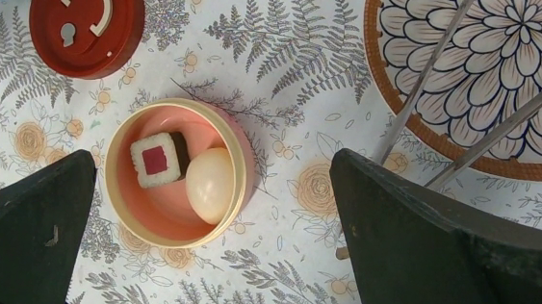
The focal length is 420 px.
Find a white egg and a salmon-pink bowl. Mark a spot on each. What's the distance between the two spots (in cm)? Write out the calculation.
White egg: at (209, 174), depth ≈ 31.3 cm
Salmon-pink bowl: at (158, 216), depth ≈ 34.1 cm
Gap in the image plane ≈ 5.8 cm
Depth gap = 34.1 - 31.3 = 2.8 cm
Total distance = √(gap in the image plane² + depth gap²) = √(5.8² + 2.8²) = 6.4 cm
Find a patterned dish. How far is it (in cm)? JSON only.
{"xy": [538, 20], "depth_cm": 27.4}
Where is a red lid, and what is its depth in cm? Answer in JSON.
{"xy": [84, 27], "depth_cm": 38.1}
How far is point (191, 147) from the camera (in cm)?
36.0
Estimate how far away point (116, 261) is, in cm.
39.0
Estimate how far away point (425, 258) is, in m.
0.083
